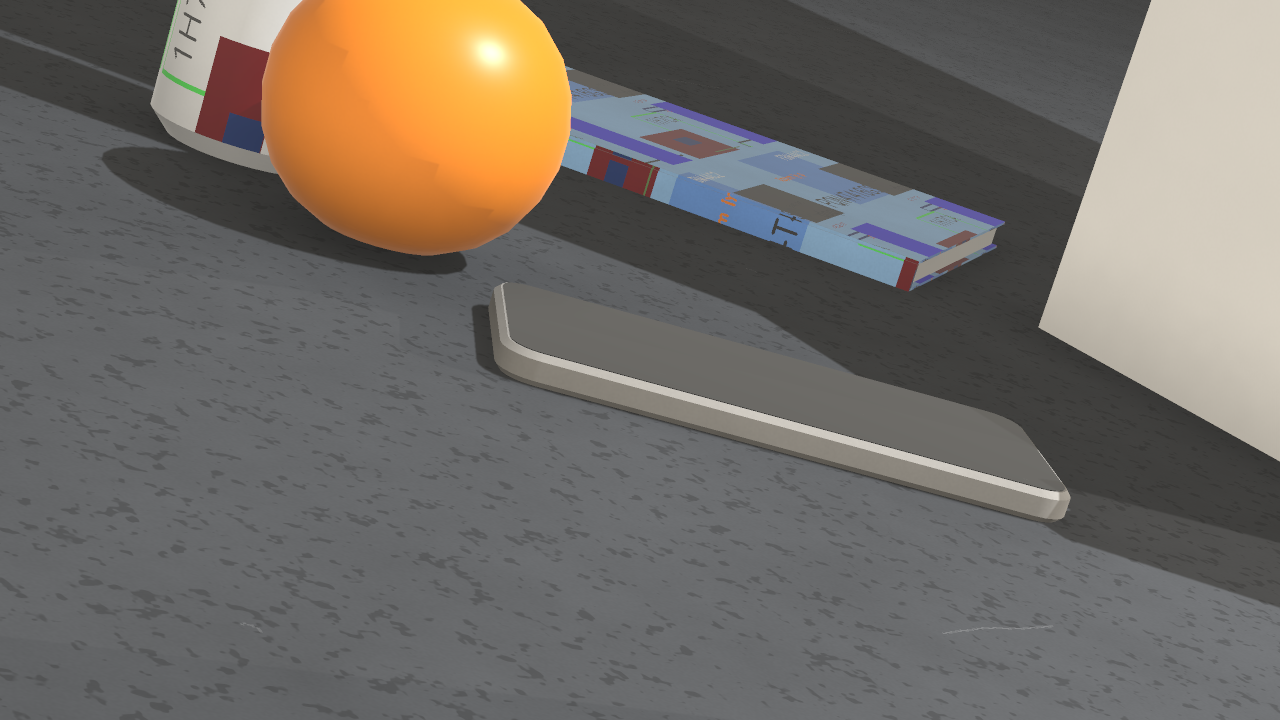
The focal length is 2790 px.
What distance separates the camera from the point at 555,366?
657 millimetres

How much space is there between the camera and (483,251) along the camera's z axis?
78.4 centimetres

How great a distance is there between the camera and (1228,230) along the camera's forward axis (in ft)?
2.826

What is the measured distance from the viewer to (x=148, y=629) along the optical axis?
444 mm

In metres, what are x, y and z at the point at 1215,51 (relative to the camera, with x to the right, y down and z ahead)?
(0.180, -0.097, 0.874)

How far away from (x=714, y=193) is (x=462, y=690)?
49.0 cm

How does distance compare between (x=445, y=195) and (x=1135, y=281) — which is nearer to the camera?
(x=445, y=195)

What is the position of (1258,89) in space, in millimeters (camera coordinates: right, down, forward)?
(190, -83, 858)

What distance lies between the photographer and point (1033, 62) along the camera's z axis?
1.825 meters

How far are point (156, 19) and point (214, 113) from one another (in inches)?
8.31

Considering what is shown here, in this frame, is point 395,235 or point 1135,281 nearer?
point 395,235

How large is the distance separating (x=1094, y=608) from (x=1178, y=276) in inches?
10.92

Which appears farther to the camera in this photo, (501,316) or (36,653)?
(501,316)

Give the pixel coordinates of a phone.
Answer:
(771, 401)

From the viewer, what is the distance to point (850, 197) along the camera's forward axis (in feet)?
3.281

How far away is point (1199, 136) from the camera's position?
87.6 centimetres

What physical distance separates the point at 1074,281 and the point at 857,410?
0.237 m

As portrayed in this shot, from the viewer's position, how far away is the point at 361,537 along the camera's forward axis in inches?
20.40
